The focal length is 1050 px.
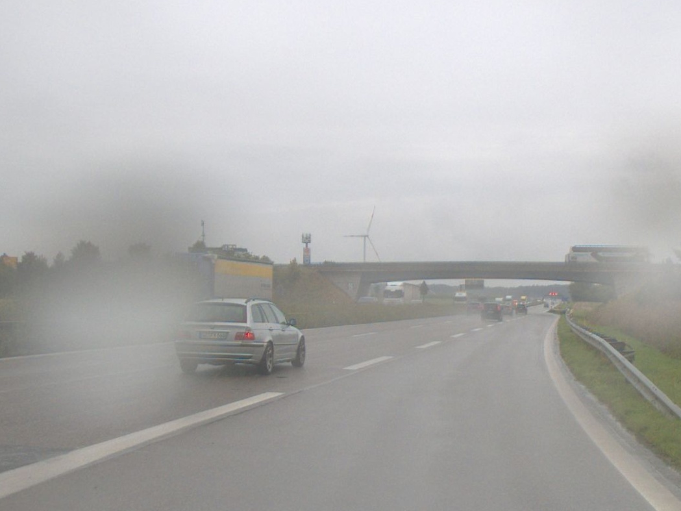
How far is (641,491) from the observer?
28.5 feet

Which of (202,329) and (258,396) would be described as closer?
(258,396)

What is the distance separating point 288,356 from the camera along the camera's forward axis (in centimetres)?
2175

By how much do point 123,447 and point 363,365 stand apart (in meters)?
13.4

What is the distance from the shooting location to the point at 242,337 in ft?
61.1

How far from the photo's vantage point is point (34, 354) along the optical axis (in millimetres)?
25531

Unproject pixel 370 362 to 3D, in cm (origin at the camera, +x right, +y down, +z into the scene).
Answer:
(71, 241, 2464)

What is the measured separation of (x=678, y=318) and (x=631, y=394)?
20.9m

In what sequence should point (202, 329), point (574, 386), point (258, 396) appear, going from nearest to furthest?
point (258, 396), point (202, 329), point (574, 386)

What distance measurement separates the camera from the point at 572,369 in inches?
963

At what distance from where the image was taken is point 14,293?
27093 mm

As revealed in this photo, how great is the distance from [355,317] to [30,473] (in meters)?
58.0

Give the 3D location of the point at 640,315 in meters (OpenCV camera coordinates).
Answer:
(15.67, 3.02, 54.12)

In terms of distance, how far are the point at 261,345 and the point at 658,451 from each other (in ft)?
32.6

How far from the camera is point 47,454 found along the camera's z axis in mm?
9726

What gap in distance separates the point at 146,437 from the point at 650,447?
562 cm

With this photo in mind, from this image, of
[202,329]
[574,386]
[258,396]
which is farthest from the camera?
[574,386]

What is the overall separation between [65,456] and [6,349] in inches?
619

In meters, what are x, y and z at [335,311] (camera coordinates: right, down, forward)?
(-0.29, 3.13, 60.78)

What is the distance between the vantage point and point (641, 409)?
14.7 meters

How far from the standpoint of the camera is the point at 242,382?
1821 centimetres
